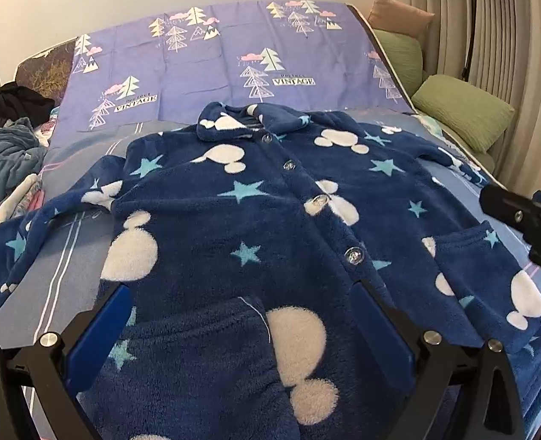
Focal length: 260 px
Question: What is the depth value of the bed at (84, 255)? In millimetres, please.
Answer: About 230 mm

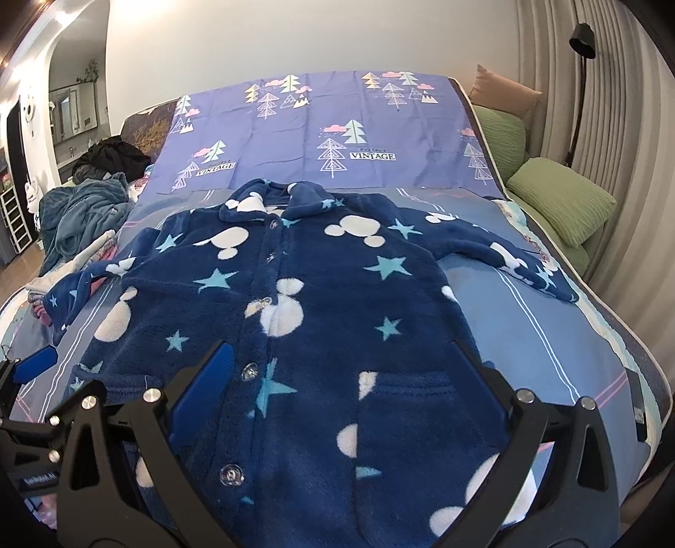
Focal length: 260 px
Question: What is the depth value of the spot at pixel (487, 111)? In millimetres, please.
Answer: About 968 mm

